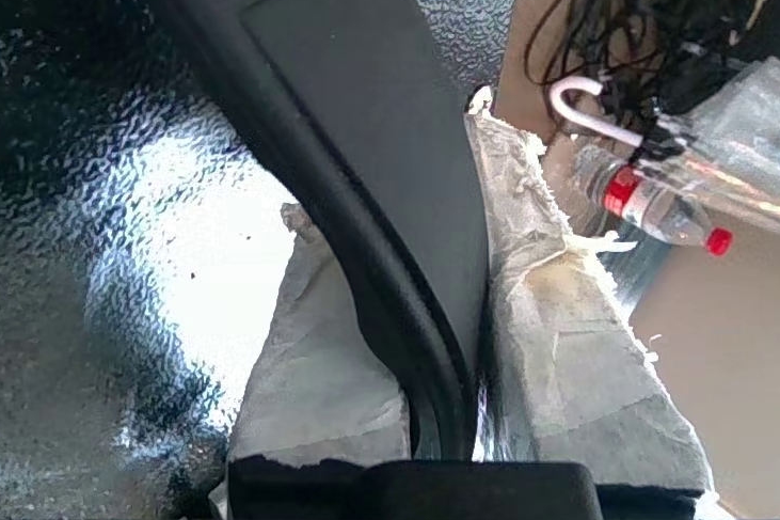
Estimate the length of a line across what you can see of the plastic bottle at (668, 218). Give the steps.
Physical size ~ 16.8 cm
Endpoints: (599, 176), (725, 252)
Size in pixels = sqrt((725 - 599)**2 + (252 - 176)**2) = 147 px
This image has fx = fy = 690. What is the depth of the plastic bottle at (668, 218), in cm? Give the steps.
Distance = focal length * physical size / size in pixels = 690 * 16.8 / 147 = 78.9 cm
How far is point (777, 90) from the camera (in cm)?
68.6
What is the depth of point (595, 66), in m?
0.805
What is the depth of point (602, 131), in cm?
80.1
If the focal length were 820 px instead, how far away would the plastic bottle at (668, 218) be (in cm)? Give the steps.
Distance = focal length * physical size / size in pixels = 820 * 16.8 / 147 = 93.7 cm
